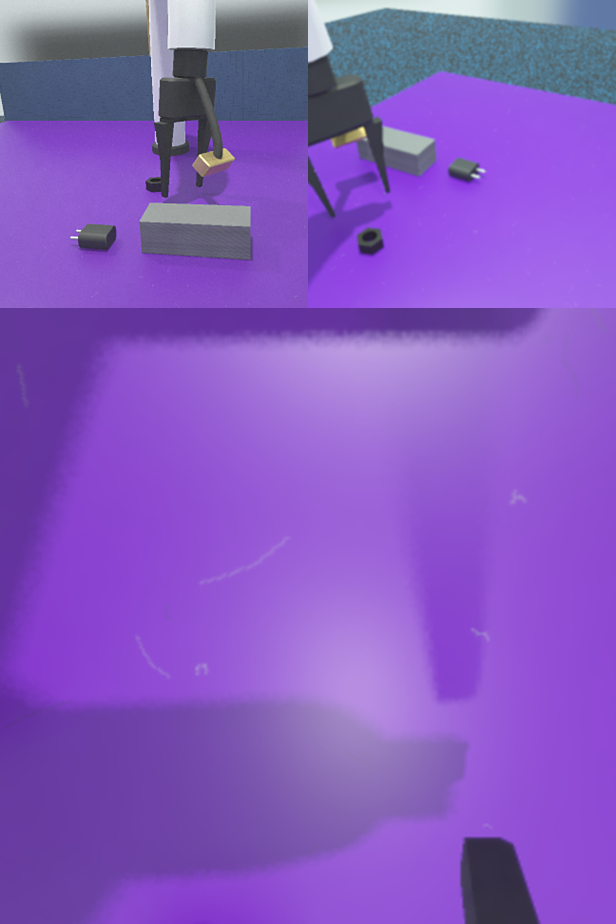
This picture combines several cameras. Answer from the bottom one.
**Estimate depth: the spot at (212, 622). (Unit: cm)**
9.0 cm

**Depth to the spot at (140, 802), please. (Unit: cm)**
10.9 cm

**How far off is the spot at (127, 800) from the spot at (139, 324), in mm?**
75 mm

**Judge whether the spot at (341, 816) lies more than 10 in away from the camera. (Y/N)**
N

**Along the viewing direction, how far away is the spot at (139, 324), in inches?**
2.8 in

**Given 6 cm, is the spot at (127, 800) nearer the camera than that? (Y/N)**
N

